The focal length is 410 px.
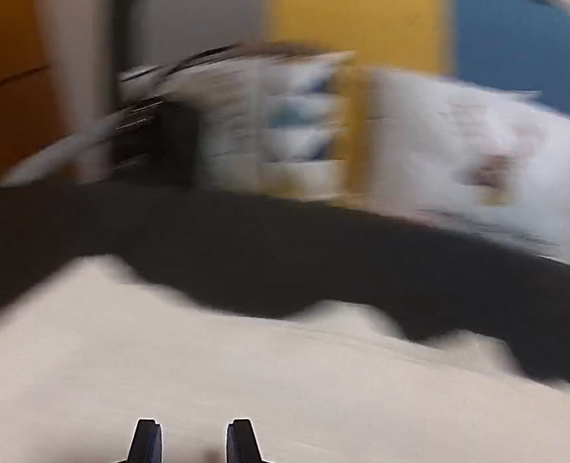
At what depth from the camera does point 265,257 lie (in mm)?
372

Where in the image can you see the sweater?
(335, 457)

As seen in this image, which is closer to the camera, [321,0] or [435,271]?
[435,271]

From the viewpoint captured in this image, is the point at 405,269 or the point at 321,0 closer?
the point at 405,269

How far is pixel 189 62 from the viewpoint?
2.898 feet

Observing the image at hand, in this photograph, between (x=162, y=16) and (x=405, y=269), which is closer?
(x=405, y=269)

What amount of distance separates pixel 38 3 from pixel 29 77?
313 millimetres

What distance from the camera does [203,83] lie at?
0.84 metres

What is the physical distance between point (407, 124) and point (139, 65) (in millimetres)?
697

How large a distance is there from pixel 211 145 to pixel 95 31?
2.710 feet

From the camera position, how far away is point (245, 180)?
2.797 ft

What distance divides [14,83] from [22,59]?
10.1cm

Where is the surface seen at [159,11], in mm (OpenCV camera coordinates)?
(-285, -601, 944)

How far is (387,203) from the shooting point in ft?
2.58

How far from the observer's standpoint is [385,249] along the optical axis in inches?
15.21

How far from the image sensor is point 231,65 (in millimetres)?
822

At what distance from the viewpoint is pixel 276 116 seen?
2.597ft

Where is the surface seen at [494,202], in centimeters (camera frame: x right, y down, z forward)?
(39.3, -7.3, 69.9)
